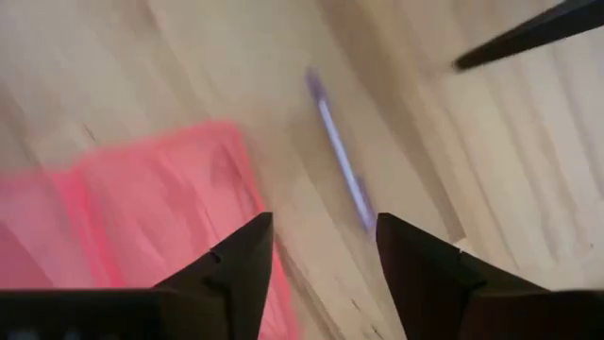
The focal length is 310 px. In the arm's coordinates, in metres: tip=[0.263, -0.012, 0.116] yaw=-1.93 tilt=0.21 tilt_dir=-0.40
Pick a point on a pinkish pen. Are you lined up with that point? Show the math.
Pinkish pen: pixel (345, 166)
Where the gripper would land: (311, 171)
Error right in the image ~ 0.028 m
Error up in the image ~ 0.003 m
Image right, in the arm's axes = (cos(yaw), sin(yaw)) = (cos(-1.93), sin(-1.93)) = (-0.352, -0.936)
Image up, in the arm's axes = (-sin(yaw), cos(yaw)) = (0.936, -0.352)
Move = error right * image right + error up * image up = 0.028 * (-0.352, -0.936) + 0.003 * (0.936, -0.352) = (-0.007, -0.027) m
Goal = tip + move = (0.263, -0.012) + (-0.007, -0.027) = (0.256, -0.039) m
Length of the move = sqrt((-0.007)**2 + (-0.027)**2) = 0.028 m
Lined up (within 0.02 m)? 0.028 >= 0.02, so no
